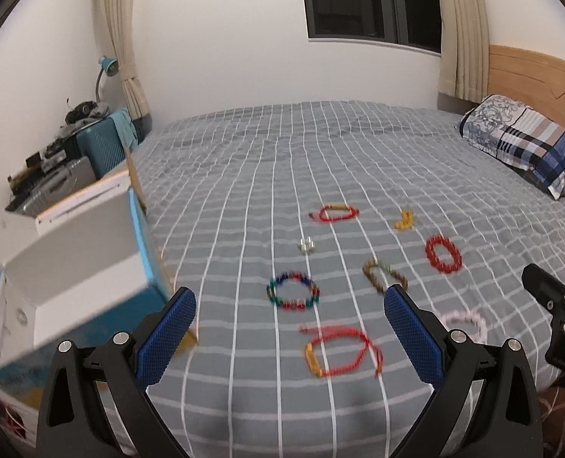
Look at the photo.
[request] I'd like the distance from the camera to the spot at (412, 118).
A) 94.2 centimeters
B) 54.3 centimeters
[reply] A) 94.2 centimeters
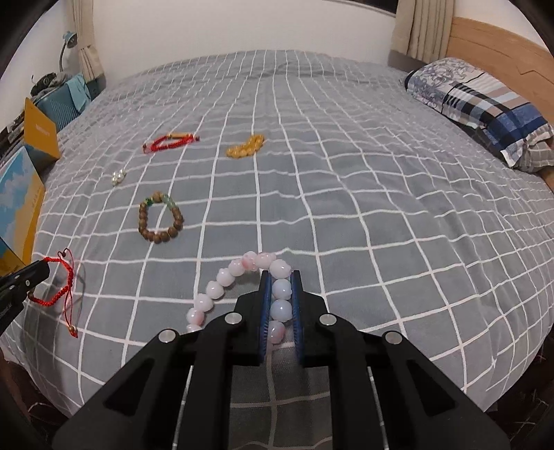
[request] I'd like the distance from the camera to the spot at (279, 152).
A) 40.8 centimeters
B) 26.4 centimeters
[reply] B) 26.4 centimeters
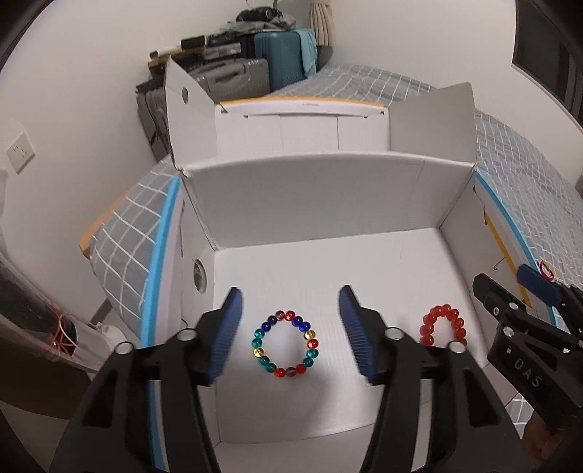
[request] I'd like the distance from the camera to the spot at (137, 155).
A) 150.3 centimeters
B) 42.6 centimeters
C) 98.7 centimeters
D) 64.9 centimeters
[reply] D) 64.9 centimeters
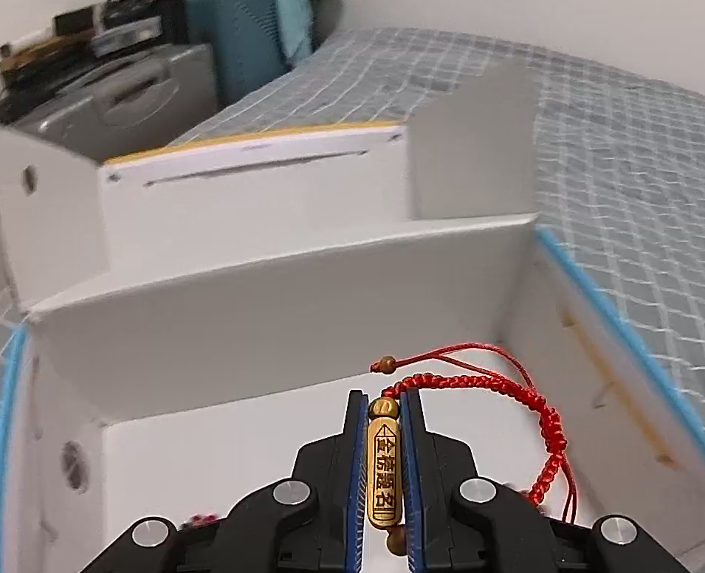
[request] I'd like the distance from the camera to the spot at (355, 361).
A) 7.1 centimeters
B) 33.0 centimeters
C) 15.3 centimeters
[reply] B) 33.0 centimeters
